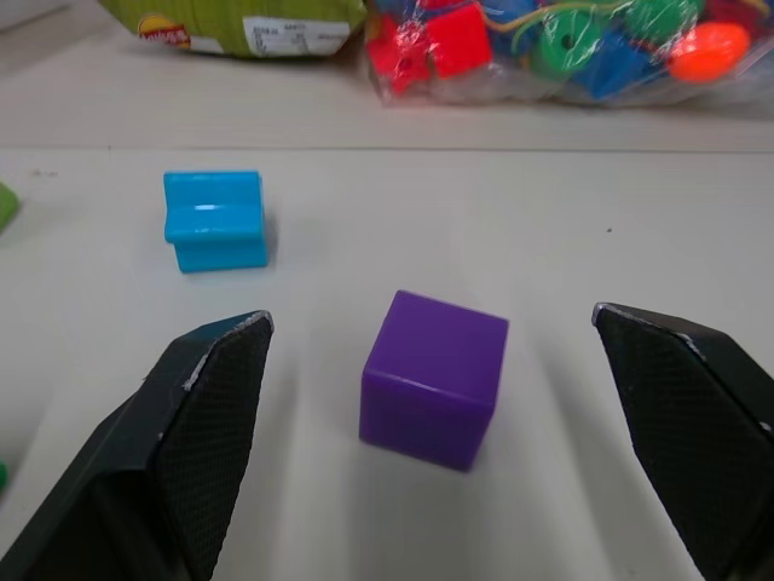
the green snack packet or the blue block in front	blue block
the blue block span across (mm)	31
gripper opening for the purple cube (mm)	28
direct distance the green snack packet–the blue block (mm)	190
